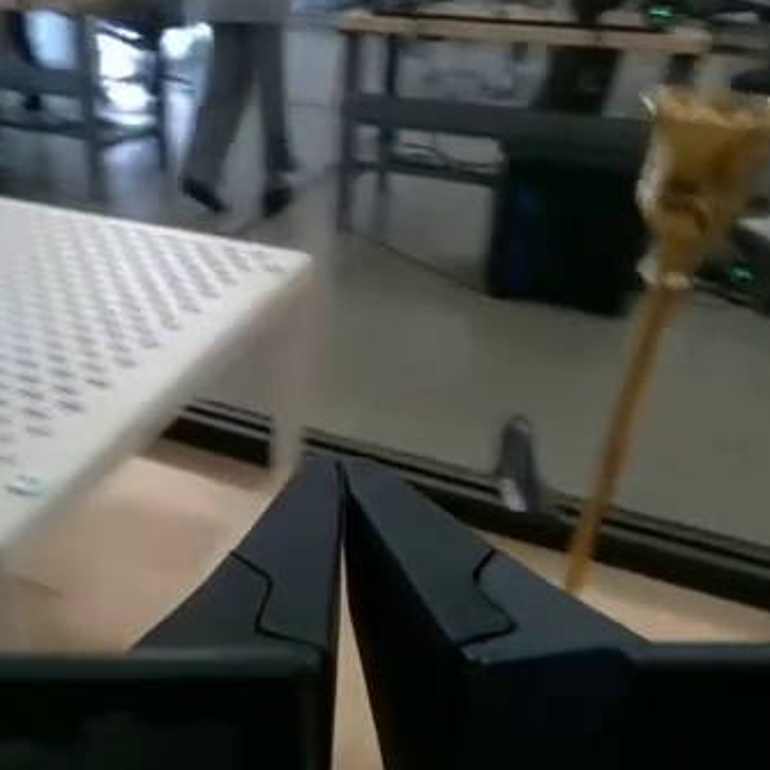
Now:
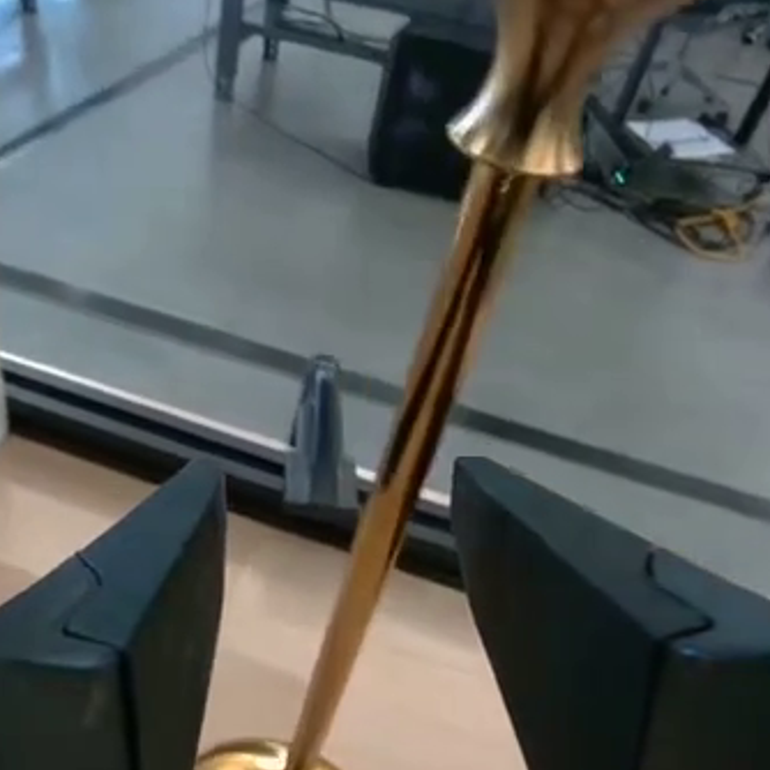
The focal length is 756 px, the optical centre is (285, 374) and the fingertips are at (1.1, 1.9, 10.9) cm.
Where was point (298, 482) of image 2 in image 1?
[512, 499]
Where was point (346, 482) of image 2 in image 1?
[549, 496]
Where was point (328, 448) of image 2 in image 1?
[533, 474]
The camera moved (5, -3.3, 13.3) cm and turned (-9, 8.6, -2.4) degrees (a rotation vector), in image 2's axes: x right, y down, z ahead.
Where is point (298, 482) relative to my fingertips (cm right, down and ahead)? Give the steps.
Same point in image 1: (512, 499)
Lens distortion: small
Without the rotation = (512, 499) rotated by (9, -8.6, 2.4) degrees = (388, 384)
Disparity in y = 384 - 482 = -98 px
Pixels from centre = 384 - 374 = 10 px
Depth = (focal length * move down - pixels from centre * move ahead) / disparity = (756 * (-3.3) - 10 * 13.3) / (-98) = (-2494.8 - 133) / (-98) = -2627.8 / (-98) = 26.8 cm
Right of the camera = (x - centre x) * depth / focal length = (298 - 285) * 26.8 / 756 = 0.5 cm
Down from the camera = (y - centre y) * depth / focal length = (482 - 374) * 26.8 / 756 = 3.8 cm
Offset = (right, down, depth) - fingertips = (0.5, 3.8, 26.8) - (1.1, 1.9, 10.9) = (-0.6, 1.9, 15.9) cm
Between the fingers? no
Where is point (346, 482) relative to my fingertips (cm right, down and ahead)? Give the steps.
Same point in image 1: (549, 496)
Lens distortion: small
Without the rotation = (549, 496) rotated by (9, -8.6, 2.4) degrees = (422, 382)
Disparity in y = 382 - 482 = -100 px
Pixels from centre = 382 - 374 = 8 px
Depth = (focal length * move down - pixels from centre * move ahead) / disparity = (756 * (-3.3) - 8 * 13.3) / (-100) = (-2494.8 - 106.4) / (-100) = -2601.2 / (-100) = 26.0 cm
Right of the camera = (x - centre x) * depth / focal length = (346 - 285) * 26.0 / 756 = 2.1 cm
Down from the camera = (y - centre y) * depth / focal length = (482 - 374) * 26.0 / 756 = 3.7 cm
Offset = (right, down, depth) - fingertips = (2.1, 3.7, 26.0) - (1.1, 1.9, 10.9) = (1.0, 1.8, 15.1) cm
Between the fingers? no
